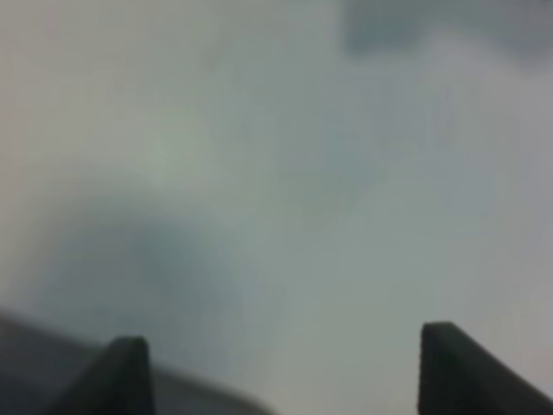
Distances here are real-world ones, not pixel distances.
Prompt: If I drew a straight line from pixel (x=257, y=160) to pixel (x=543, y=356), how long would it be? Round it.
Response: approx 16 cm

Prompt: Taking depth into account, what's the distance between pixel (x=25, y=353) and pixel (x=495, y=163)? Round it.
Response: Roughly 25 cm.

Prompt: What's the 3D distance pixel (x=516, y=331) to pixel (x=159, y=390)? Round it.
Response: I'd say 18 cm.

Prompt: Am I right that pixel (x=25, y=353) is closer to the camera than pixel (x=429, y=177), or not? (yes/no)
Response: no

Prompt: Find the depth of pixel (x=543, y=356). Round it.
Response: It's about 30 cm away.

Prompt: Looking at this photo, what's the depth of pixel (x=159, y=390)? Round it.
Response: Roughly 32 cm from the viewpoint.

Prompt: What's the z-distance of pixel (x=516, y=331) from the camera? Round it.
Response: Maybe 30 cm.

